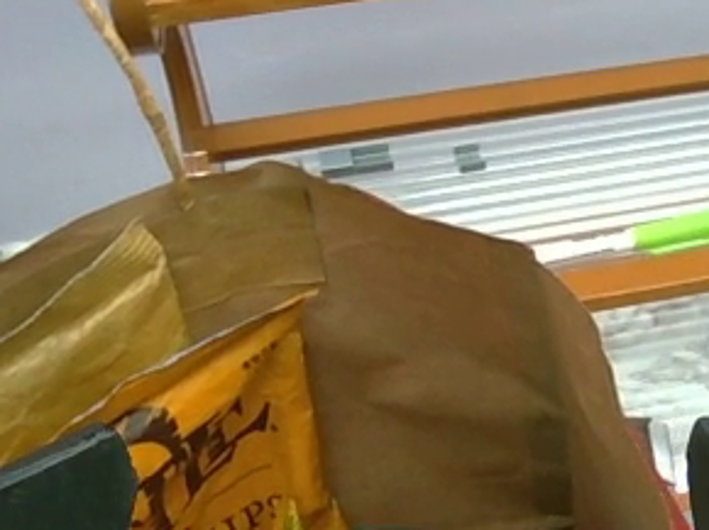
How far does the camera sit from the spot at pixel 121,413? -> approximately 0.306m
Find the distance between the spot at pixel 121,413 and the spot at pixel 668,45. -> approximately 0.475m
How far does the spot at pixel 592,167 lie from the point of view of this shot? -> approximately 0.442m
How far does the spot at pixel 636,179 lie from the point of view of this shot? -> approximately 0.435m
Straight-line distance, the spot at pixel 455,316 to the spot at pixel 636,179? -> approximately 0.149m
